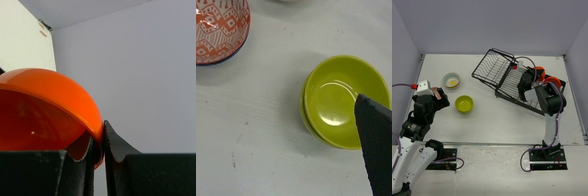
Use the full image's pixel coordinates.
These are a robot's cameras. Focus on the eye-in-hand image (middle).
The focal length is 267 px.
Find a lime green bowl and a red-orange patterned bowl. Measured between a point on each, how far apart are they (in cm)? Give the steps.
Lime green bowl: pixel (344, 98), depth: about 37.0 cm
Red-orange patterned bowl: pixel (199, 15), depth: about 36.6 cm
Difference in the image plane: about 23.0 cm
Depth difference = 37.0 - 36.6 = 0.4 cm
Straight-line distance = sqrt(difference in the image plane^2 + depth difference^2) = sqrt(23.0^2 + 0.4^2) = 23.0 cm
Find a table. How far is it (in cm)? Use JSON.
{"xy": [271, 108], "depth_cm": 37.9}
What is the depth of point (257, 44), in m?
0.403
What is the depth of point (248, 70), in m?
0.388
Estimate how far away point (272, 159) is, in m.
0.360
